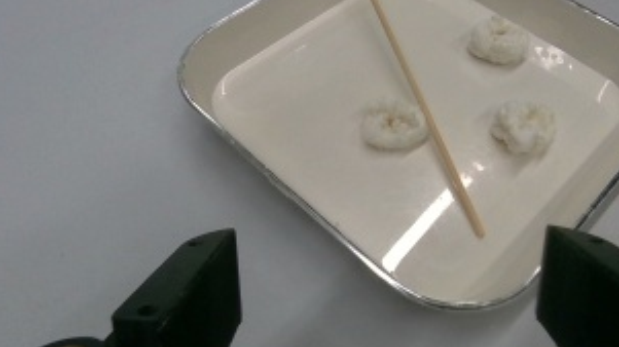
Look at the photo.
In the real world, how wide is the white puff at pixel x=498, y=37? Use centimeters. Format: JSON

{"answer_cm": 2.4}

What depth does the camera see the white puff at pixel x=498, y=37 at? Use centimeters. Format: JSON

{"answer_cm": 18.5}

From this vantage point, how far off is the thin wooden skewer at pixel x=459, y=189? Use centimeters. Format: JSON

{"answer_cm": 16.0}

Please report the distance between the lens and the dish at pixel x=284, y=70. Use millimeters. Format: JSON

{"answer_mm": 188}

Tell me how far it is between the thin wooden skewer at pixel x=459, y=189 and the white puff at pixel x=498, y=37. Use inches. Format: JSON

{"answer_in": 2.9}

